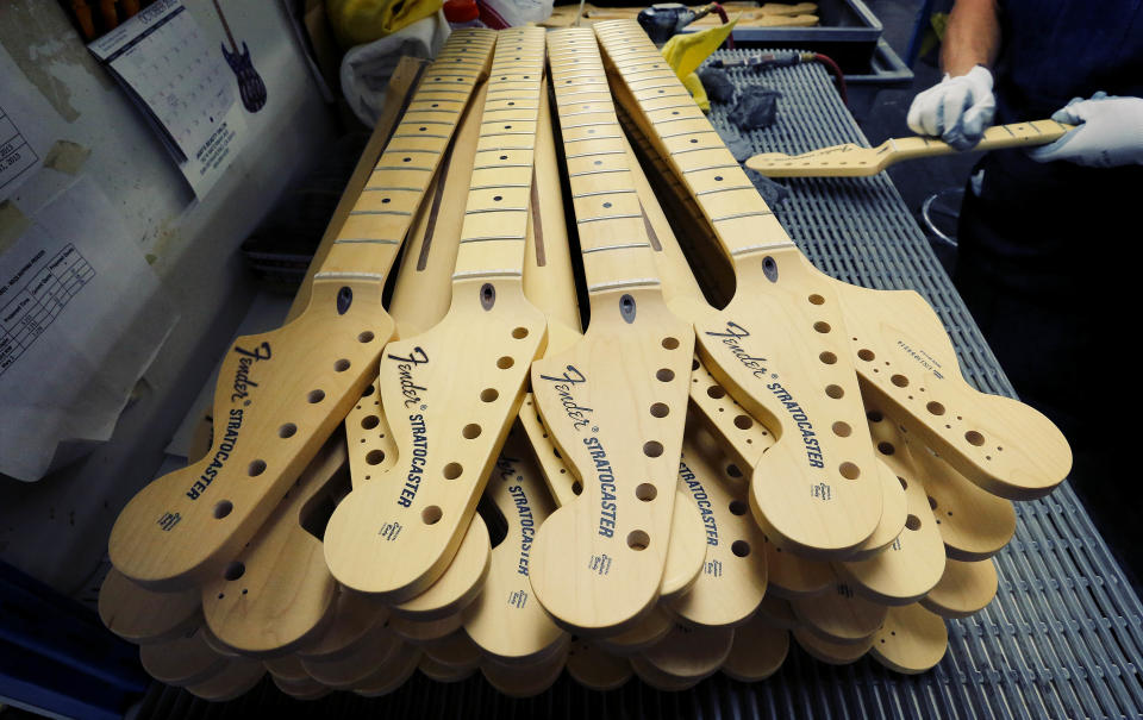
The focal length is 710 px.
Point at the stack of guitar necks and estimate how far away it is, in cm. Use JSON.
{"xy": [572, 427], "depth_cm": 40.8}
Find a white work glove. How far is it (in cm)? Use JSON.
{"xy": [955, 108], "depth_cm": 76.3}
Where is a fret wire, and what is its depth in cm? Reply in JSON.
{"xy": [604, 193], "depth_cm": 57.6}
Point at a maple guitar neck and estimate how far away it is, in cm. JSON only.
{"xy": [294, 368], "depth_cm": 44.7}
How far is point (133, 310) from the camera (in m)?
0.559
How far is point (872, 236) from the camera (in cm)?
70.3
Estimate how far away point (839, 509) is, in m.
0.372
